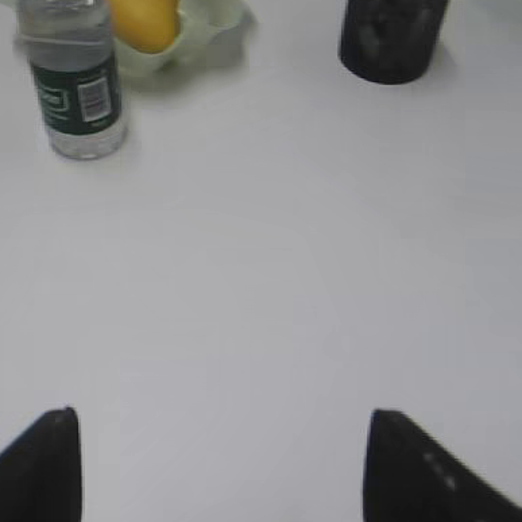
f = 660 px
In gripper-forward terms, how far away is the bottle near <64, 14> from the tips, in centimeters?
~32.2 cm

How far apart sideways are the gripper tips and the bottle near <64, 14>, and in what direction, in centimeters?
left by 9.1 cm

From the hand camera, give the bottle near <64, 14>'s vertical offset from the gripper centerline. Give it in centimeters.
up by 8.3 cm

